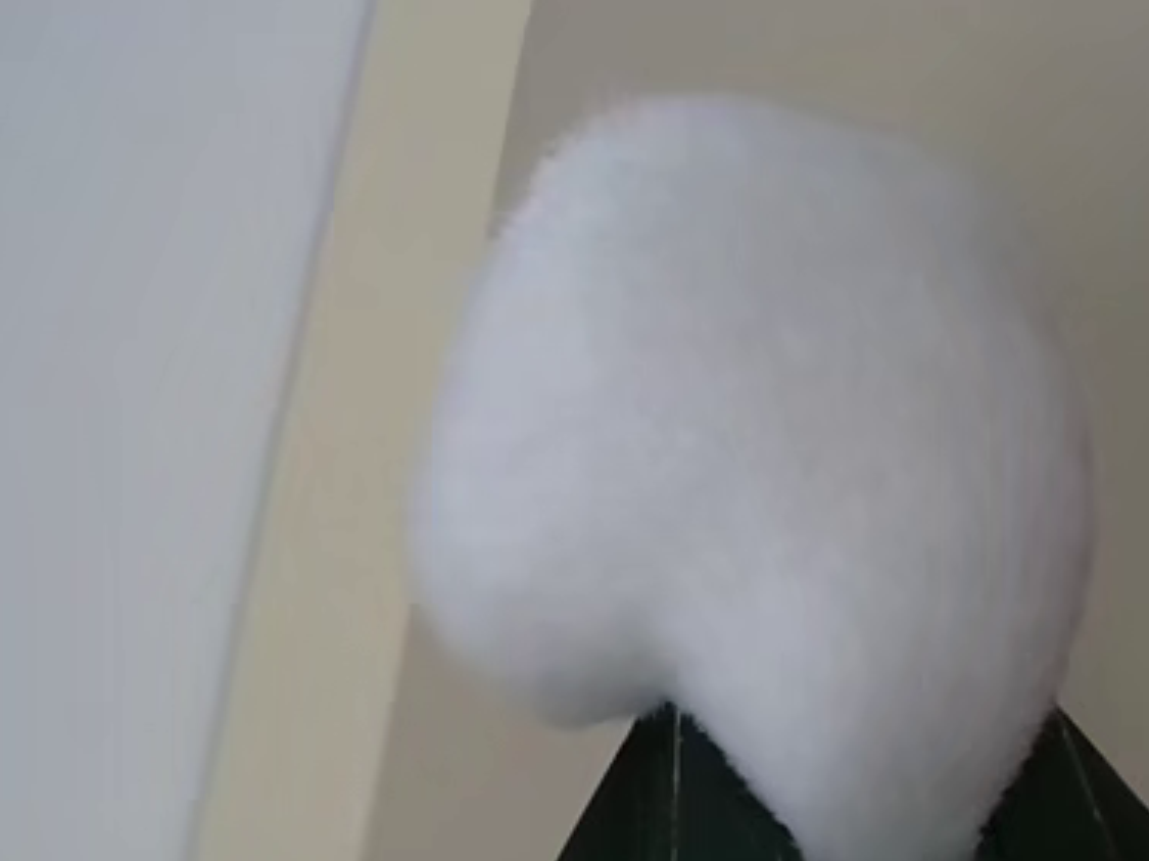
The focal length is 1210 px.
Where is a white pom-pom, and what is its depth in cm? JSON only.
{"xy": [758, 470], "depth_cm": 6.5}
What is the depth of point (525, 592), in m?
0.073
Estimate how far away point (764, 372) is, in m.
0.067
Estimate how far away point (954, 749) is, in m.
0.063
